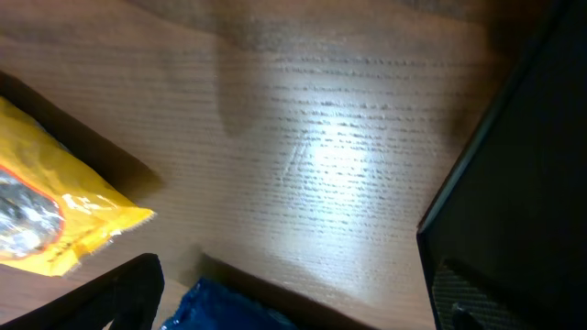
What's the depth to point (233, 93)? [mm] -> Point (233, 93) sits about 110 mm away.
I'm trying to figure out if point (229, 104) or point (426, 41) is closer to the camera. Which? -> The closer one is point (426, 41).
I need to know which is nearer the camera, point (222, 95) or point (203, 246). -> Point (222, 95) is closer.
So is point (471, 205) further from the camera than 300 mm, would you say? Reply YES or NO. -> NO
I want to know how far point (442, 31) is from the camera. [mm] -> Looks like 88 mm.
how far away is point (442, 31) from point (203, 246)
[mm] -> Best guess: 157 mm.
Quick check: how far is point (222, 95) from point (233, 93)? [mm] -> Somewhere around 5 mm.
